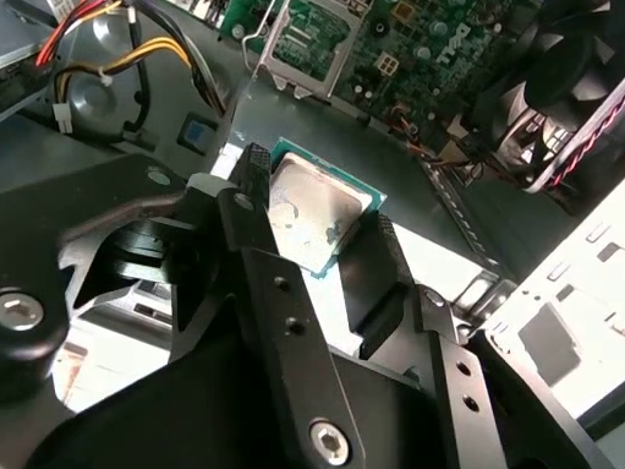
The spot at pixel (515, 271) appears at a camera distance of 23.1 cm.
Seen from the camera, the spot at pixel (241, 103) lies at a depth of 23.6 cm.
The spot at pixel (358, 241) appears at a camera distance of 15.2 cm.
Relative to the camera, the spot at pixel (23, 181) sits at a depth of 26.8 cm.
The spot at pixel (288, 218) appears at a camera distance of 15.0 cm.
